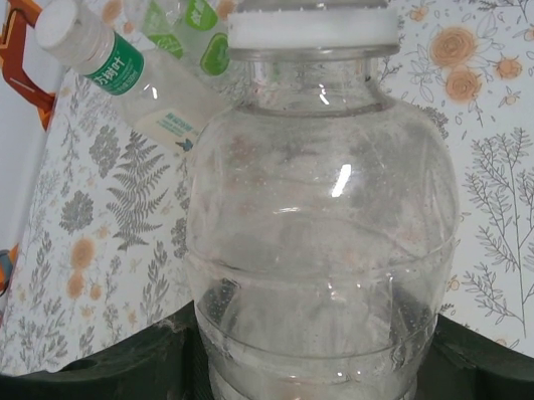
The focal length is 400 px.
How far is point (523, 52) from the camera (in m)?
0.336
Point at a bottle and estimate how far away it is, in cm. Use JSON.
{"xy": [161, 100], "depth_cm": 31.4}
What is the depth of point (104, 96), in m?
0.540
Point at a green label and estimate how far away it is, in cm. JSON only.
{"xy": [121, 70], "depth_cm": 28.5}
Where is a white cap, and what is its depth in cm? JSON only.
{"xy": [68, 30], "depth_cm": 25.0}
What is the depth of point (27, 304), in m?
0.524
